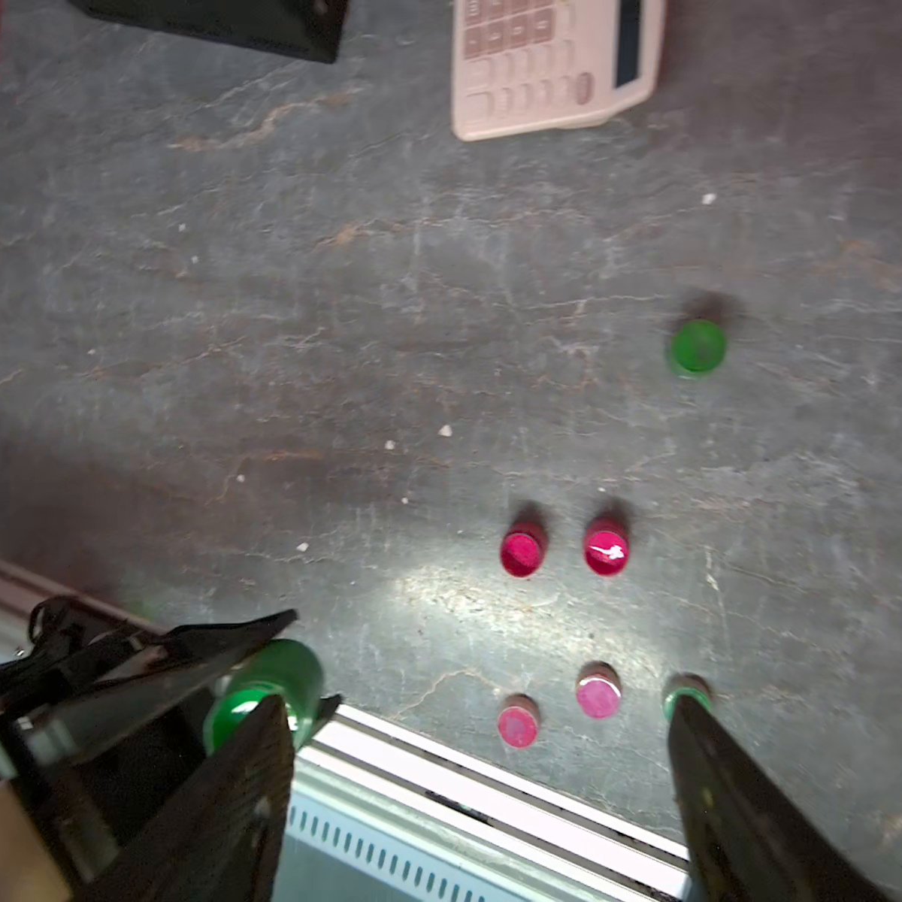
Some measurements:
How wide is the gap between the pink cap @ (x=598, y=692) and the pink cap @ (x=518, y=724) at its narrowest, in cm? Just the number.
4
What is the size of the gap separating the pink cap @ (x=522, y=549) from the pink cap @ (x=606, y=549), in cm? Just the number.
3
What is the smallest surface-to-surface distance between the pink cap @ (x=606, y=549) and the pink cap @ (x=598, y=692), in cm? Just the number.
8
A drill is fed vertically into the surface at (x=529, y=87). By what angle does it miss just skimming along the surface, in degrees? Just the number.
79
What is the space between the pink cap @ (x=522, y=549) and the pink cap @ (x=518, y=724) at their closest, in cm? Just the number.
10
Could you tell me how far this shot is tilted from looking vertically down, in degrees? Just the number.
17
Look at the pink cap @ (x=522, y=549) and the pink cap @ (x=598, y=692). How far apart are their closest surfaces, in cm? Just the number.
8
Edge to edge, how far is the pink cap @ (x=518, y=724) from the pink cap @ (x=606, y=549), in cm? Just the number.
12
